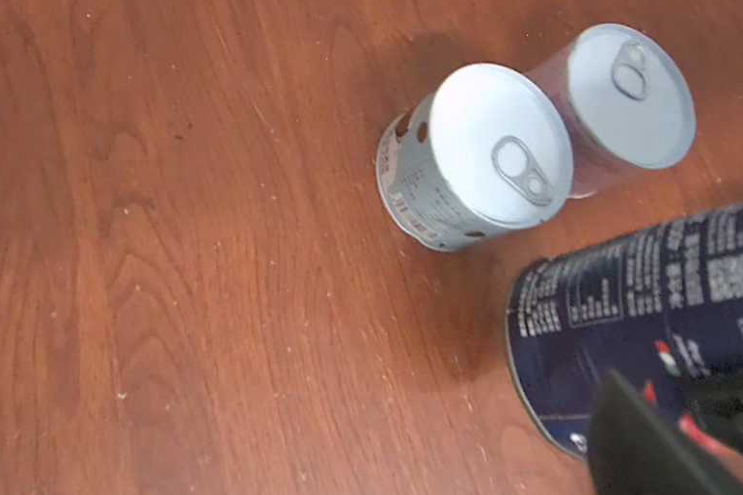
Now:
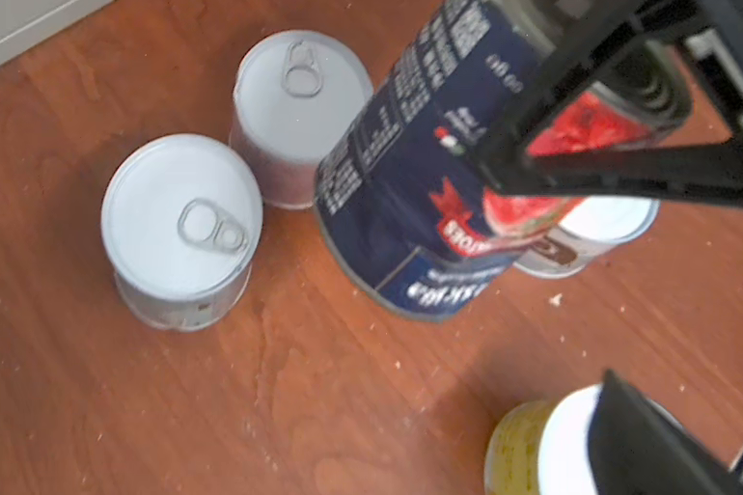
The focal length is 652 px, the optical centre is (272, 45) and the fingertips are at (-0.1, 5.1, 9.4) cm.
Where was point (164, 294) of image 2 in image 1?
[454, 206]
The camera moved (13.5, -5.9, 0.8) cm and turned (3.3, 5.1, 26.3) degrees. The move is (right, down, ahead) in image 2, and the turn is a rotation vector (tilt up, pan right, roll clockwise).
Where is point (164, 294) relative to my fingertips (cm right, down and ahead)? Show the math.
In image 1: (454, 206)
Lens distortion: small
With the camera's turn undone = (454, 206) rotated by (-3.3, -5.1, -26.3) degrees = (456, 157)
Disparity in x = 456 - 164 = 292 px
Pixels from centre = 456 - 272 = 184 px
Depth = (focal length × move right - pixels from centre × move ahead) / disparity = (652 × 13.5 - 184 × 0.8) / 292 = (8802 - 147.2) / 292 = 8654.8 / 292 = 29.6 cm
Right of the camera ≈ -4.9 cm
Down from the camera ≈ 10.5 cm
From the fingertips = (right, down, depth) - fingertips = (-4.9, 10.5, 29.6) - (-0.1, 5.1, 9.4) = (-4.8, 5.4, 20.2) cm
Between the fingers? no
